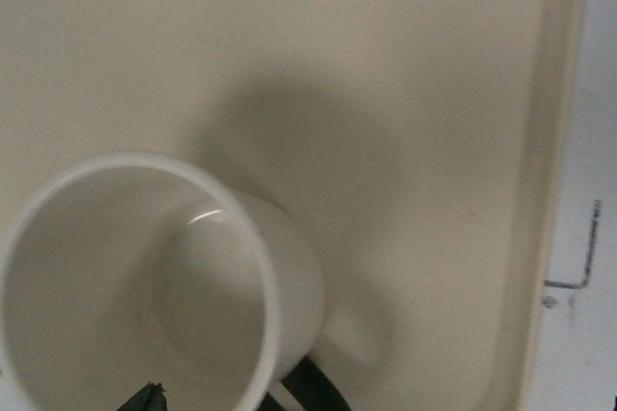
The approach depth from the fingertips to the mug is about 13.8 centimeters.
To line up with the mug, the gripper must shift left.
